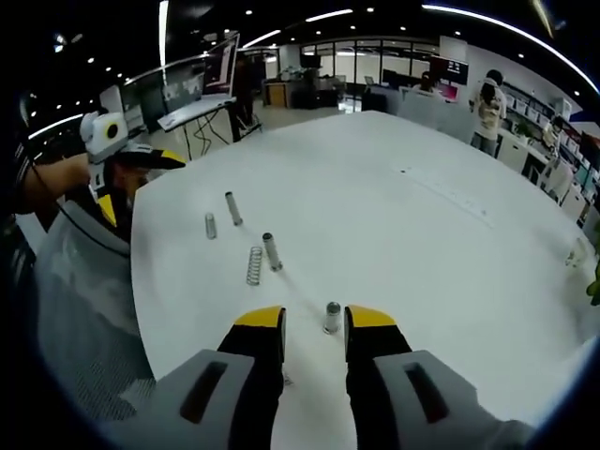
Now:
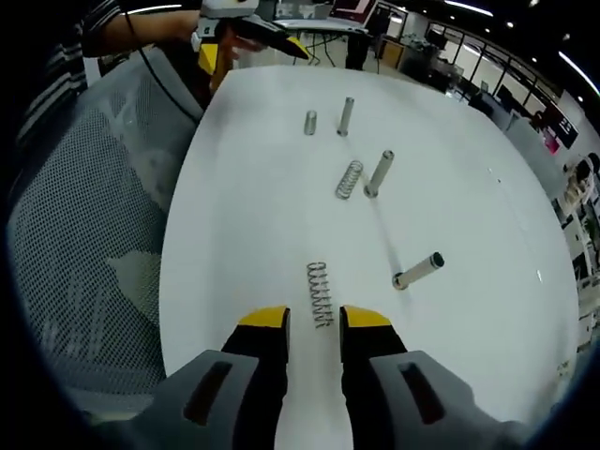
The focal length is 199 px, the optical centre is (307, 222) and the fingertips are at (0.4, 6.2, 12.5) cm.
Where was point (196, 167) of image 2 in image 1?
[146, 304]
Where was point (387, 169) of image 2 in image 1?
[274, 247]
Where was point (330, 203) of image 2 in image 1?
[246, 293]
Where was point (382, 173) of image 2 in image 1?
[272, 252]
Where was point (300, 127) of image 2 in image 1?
[203, 233]
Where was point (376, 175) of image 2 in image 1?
[269, 255]
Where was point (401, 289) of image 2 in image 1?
[334, 331]
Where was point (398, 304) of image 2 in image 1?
[337, 344]
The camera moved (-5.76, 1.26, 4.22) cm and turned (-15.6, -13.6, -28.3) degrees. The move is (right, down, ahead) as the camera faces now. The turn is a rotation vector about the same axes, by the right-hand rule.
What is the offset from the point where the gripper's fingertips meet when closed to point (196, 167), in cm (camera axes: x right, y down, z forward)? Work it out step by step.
Match in image 1: (146, 304)
Lens distortion: too large to triangulate
Depth by eye ~ 21.2 cm
Right of the camera ~ -13.8 cm
Down from the camera ~ -6.8 cm
Offset = (right, down, depth) - fingertips = (-13.8, -6.8, 21.2) - (0.4, 6.2, 12.5) = (-14.2, -13.0, 8.7) cm
Between the fingers? no
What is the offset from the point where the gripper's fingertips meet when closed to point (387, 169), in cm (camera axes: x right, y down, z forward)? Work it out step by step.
Match in image 1: (274, 247)
Lens distortion: too large to triangulate
Depth by eye ~ 17.5 cm
Right of the camera ~ 7.7 cm
Down from the camera ~ -5.1 cm
Offset = (right, down, depth) - fingertips = (7.7, -5.1, 17.5) - (0.4, 6.2, 12.5) = (7.3, -11.3, 5.0) cm
Between the fingers? no
